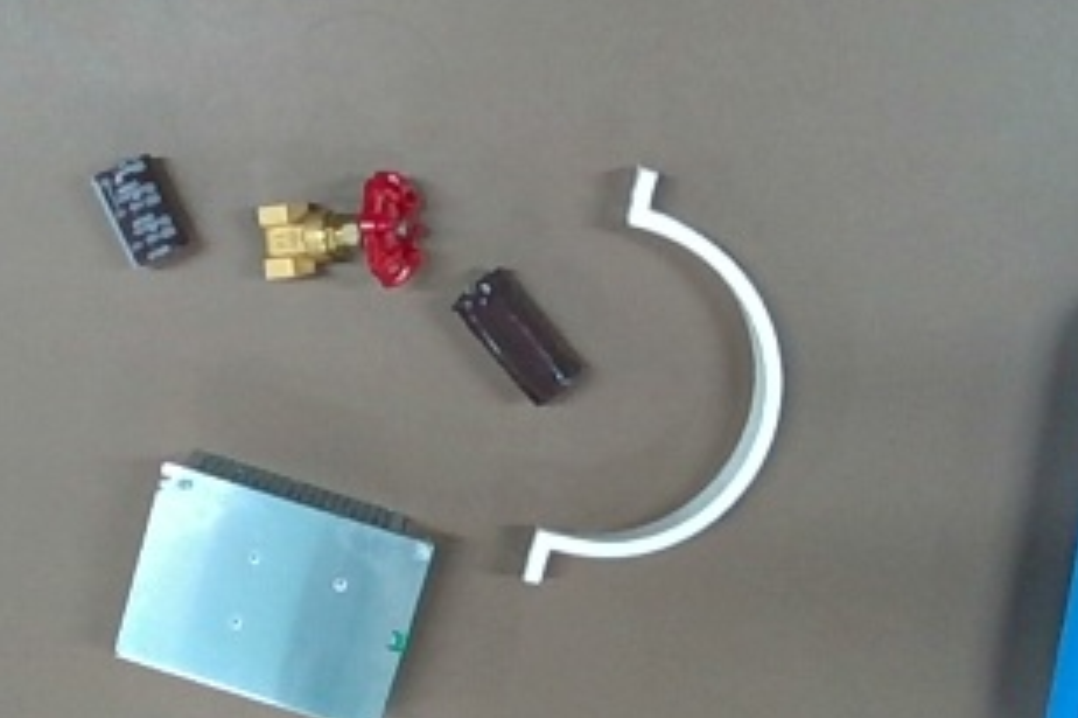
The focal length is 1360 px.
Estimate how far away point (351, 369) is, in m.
0.65
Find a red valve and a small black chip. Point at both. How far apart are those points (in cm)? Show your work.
Red valve: pixel (390, 218), depth ~ 60.0 cm
Small black chip: pixel (131, 190), depth ~ 62.5 cm
Gap in the image plane ~ 12.0 cm
Depth gap = 62.5 - 60.0 = 2.5 cm
Distance = sqrt(gap in the image plane**2 + depth gap**2) = sqrt(12.0**2 + 2.5**2) = 12.3 cm
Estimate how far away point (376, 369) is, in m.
0.65
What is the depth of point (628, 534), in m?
0.64
